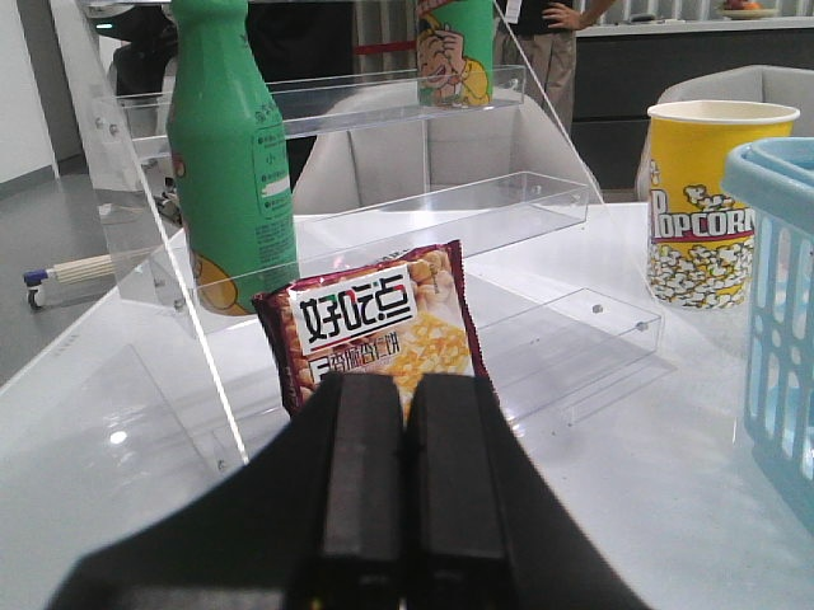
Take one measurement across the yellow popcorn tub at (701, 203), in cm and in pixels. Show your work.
Real size: about 19.8 cm
Edge pixels: (707, 308), (724, 100)
Size in the image = sqrt((724 - 707)^2 + (308 - 100)^2) = 209 px
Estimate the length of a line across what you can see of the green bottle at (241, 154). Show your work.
Real size: about 6.3 cm
Edge pixels: (173, 161), (286, 150)
Size in the image = sqrt((286 - 173)^2 + (161 - 150)^2) = 114 px
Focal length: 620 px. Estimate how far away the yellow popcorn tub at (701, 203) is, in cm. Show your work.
Depth = focal length * real size / size in the image = 620 * 19.8 / 209 = 58.7 cm
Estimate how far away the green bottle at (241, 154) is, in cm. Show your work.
Depth = focal length * real size / size in the image = 620 * 6.3 / 114 = 34.3 cm
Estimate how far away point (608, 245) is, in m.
0.762
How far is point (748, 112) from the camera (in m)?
0.576
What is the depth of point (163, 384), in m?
0.508
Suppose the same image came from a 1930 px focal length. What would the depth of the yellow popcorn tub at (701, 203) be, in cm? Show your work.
Depth = focal length * real size / size in the image = 1930 * 19.8 / 209 = 182.8 cm
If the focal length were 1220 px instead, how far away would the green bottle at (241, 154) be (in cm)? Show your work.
Depth = focal length * real size / size in the image = 1220 * 6.3 / 114 = 67.4 cm
